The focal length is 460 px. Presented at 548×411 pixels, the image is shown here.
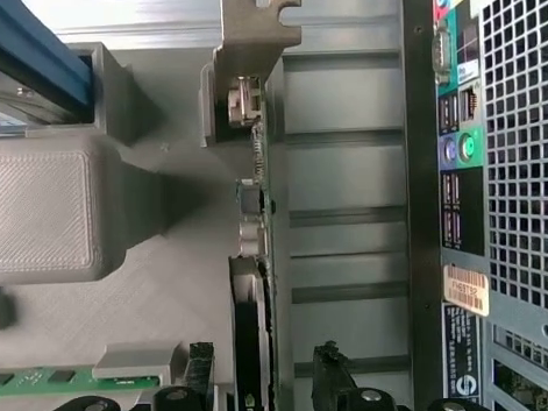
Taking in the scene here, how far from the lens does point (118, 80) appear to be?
7.94 inches

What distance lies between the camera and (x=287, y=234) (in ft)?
0.770

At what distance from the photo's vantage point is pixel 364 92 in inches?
9.48

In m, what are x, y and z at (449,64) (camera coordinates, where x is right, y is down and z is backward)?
(0.078, -0.063, -0.210)

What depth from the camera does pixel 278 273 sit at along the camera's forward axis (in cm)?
23.4

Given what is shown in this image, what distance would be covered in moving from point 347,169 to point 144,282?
0.388 feet

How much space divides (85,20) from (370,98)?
0.150 meters

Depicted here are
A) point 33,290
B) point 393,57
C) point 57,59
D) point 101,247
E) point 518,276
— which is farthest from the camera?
point 393,57

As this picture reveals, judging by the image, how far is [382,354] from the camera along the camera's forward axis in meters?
0.243

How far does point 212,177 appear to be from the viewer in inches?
9.00

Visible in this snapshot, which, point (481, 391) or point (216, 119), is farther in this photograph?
point (481, 391)

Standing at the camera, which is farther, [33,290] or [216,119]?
[33,290]

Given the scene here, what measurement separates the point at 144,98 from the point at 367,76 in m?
0.114

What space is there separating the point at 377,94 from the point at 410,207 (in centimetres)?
6.1

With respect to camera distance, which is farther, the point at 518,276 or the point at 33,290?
the point at 33,290

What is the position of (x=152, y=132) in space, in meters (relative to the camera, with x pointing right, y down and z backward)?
(-0.060, -0.036, -0.225)

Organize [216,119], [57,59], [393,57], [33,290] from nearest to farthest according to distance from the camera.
1. [57,59]
2. [216,119]
3. [33,290]
4. [393,57]

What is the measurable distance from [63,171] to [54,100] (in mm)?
82

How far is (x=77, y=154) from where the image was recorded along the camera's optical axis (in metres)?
0.086

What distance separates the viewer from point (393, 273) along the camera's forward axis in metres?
0.243

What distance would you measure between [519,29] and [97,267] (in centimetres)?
16.2

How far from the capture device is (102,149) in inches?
3.54

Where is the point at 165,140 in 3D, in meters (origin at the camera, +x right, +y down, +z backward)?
(-0.054, -0.032, -0.226)
